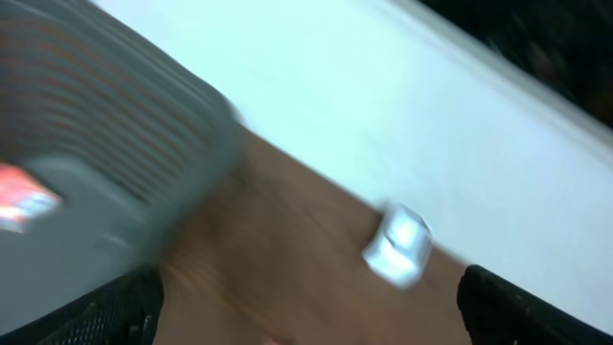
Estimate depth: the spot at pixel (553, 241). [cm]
Close to 61.7cm.
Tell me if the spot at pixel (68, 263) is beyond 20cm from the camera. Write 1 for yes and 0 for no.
1
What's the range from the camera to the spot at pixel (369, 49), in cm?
Somewhere near 50.1cm.
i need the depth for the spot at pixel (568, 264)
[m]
Estimated at 0.642m.
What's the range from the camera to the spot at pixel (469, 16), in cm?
Roughly 48.3cm.
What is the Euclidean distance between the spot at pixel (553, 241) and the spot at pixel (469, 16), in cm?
Somewhere around 47.0cm.
